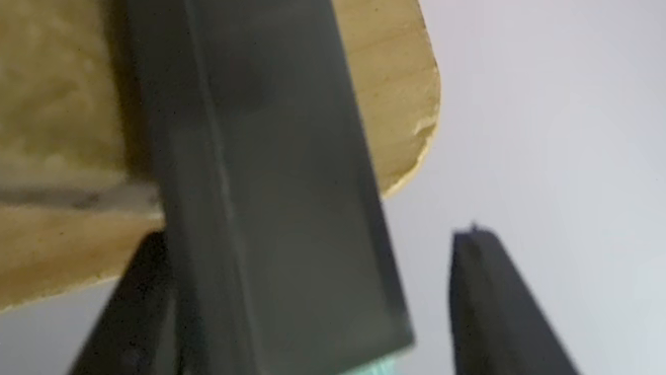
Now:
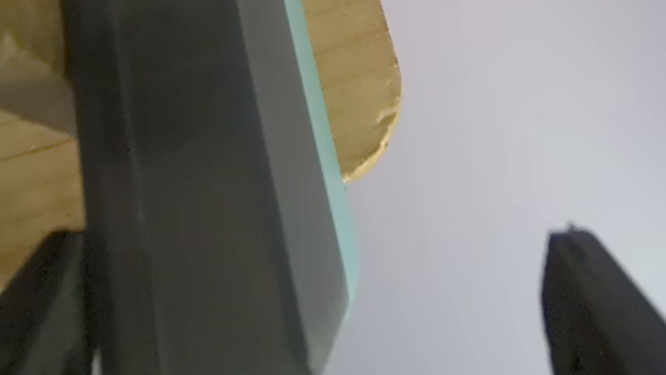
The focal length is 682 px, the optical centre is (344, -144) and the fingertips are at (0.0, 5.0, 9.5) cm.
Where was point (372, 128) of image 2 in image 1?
[409, 140]
